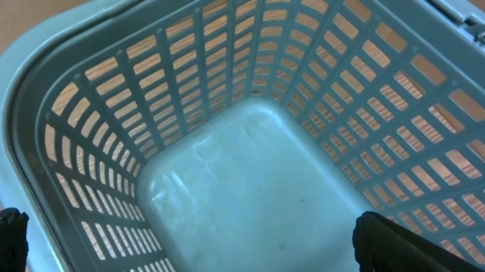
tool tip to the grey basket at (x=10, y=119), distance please Approximately 5.8in
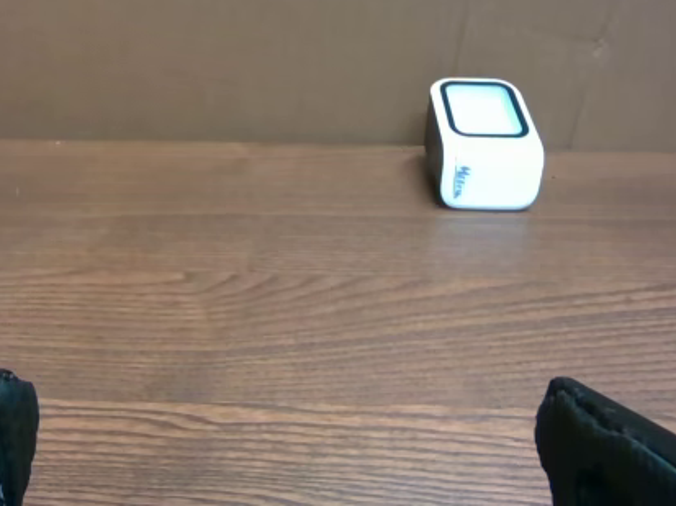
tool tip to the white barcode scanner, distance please Approximately 17.0in
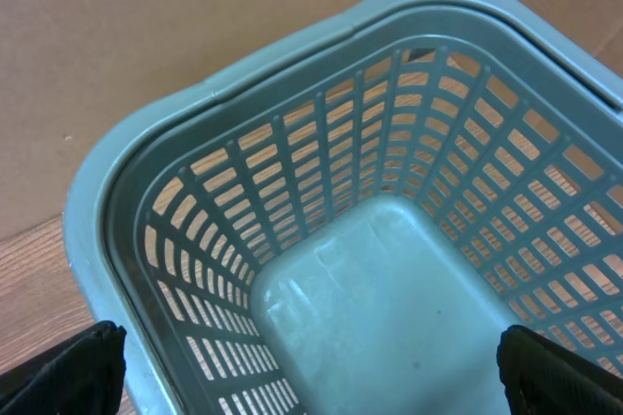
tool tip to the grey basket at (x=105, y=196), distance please Approximately 5.9in
